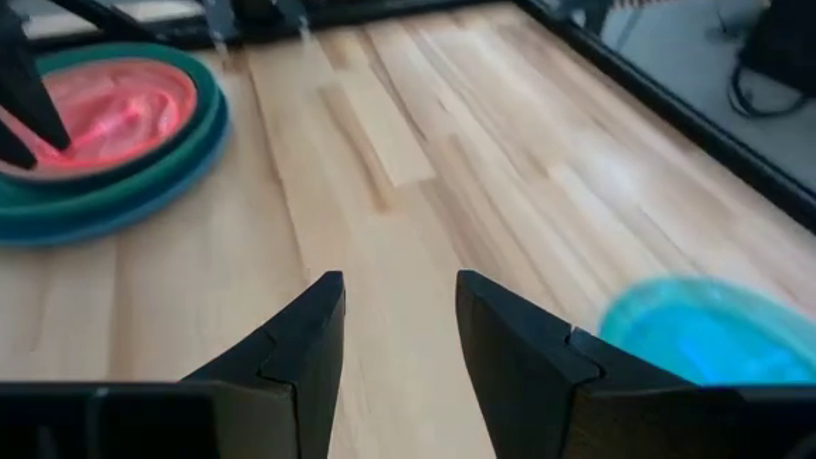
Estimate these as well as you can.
Before grasping, in my camera's picture, do I need to go up or down to point straight at the small round cyan plastic plate seen at 695,324? Tell me briefly.
Answer: Down, in the image.
how far forward along the gripper's pointing direction is the small round cyan plastic plate seen at 695,324 relative to the finger tips
Tell me briefly.
Answer: Still 6 in.
What lateral offset separates the small round cyan plastic plate seen at 695,324 from the gripper's fingertips? Reply in plain English.
Answer: 8 in to the right to line up with the small round cyan plastic plate seen at 695,324.
